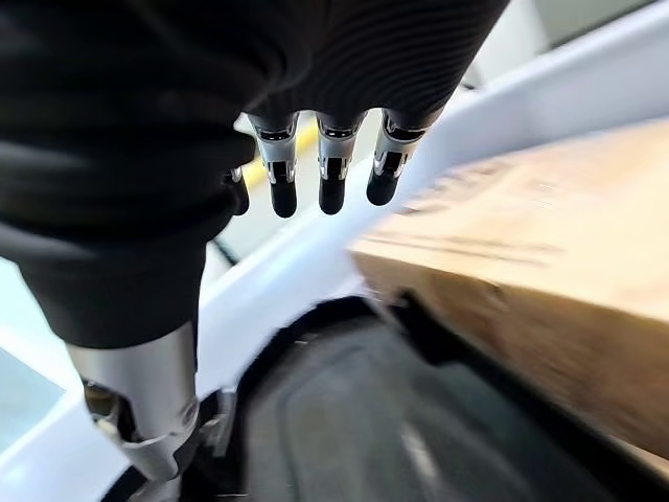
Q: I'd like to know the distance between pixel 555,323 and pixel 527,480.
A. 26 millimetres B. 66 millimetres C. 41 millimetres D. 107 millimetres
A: B.
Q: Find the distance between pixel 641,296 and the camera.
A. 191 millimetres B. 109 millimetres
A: B.
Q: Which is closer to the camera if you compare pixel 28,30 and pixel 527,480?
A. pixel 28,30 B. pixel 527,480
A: A.
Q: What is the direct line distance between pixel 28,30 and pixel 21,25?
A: 1 millimetre
